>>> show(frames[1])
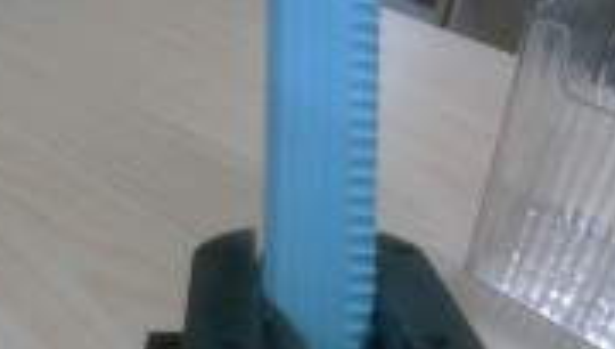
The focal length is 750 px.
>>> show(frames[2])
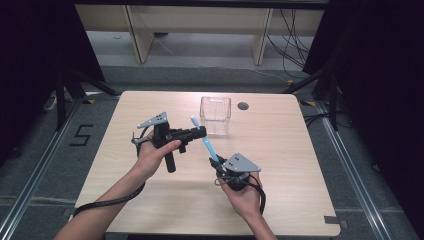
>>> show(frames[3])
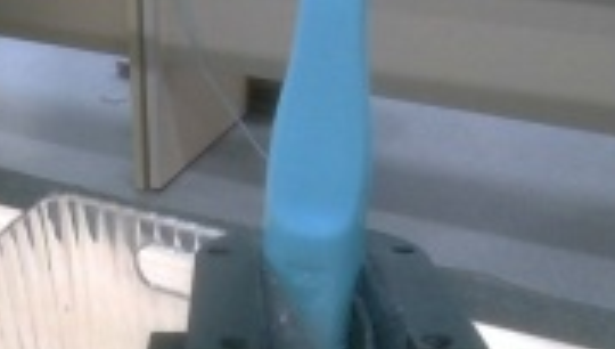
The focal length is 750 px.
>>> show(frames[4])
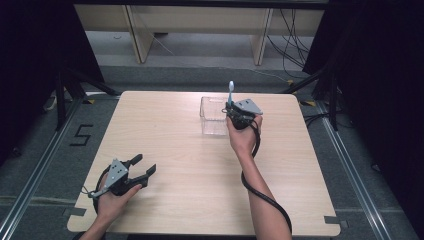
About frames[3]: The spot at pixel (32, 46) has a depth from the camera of 2.640 metres.
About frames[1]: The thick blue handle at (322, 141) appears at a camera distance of 0.080 metres.
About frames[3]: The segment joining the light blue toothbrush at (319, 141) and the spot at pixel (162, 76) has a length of 1.564 metres.
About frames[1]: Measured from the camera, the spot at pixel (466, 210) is 0.345 metres away.
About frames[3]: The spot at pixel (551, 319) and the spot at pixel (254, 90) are 1.010 metres apart.
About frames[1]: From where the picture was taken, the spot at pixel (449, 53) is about 0.501 metres away.
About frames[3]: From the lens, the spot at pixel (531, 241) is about 1.710 metres away.
